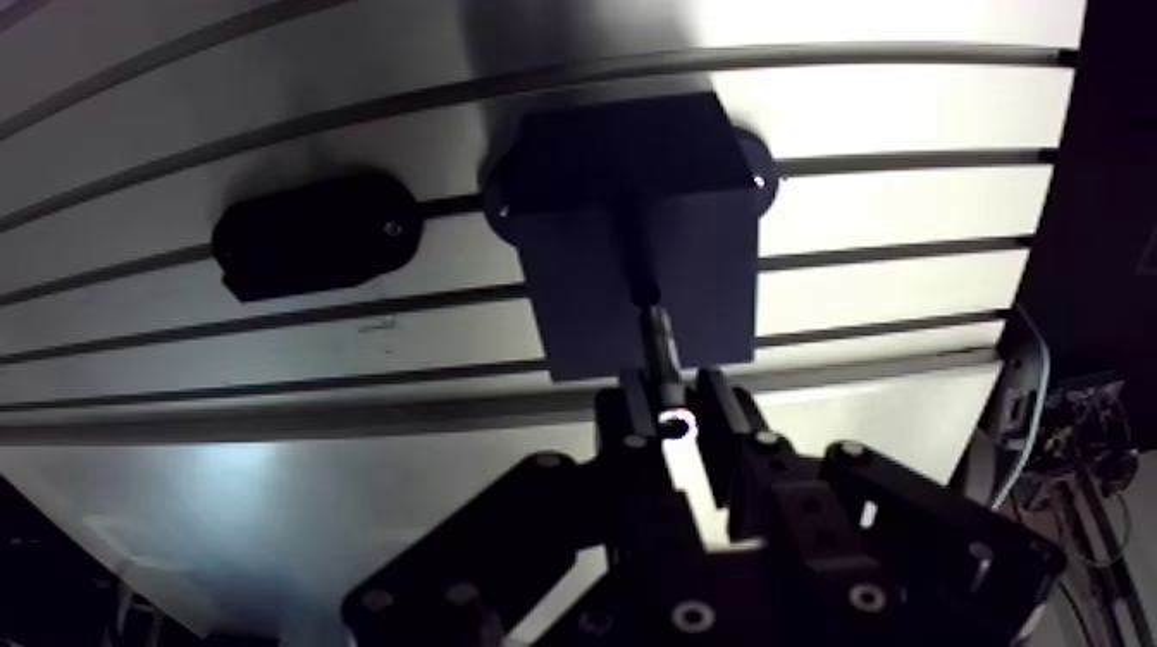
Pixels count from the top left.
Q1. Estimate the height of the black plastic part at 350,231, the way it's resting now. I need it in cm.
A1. I'd say 2.2 centimeters.

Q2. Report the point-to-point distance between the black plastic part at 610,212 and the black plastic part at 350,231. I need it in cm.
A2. Looks like 12.7 centimeters.

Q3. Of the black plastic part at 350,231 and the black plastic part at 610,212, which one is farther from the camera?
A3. The black plastic part at 350,231 sits farther back.

